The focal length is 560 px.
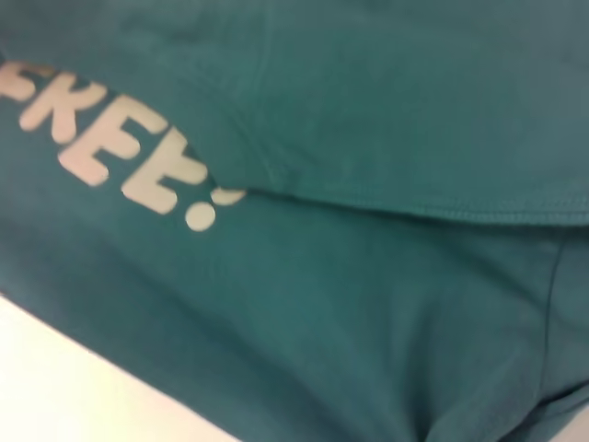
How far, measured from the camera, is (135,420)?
0.24 meters

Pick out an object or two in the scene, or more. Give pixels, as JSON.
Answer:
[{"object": "flap hem", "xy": [442, 210]}]

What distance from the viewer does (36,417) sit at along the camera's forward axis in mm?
248

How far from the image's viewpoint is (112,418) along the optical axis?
0.24 m
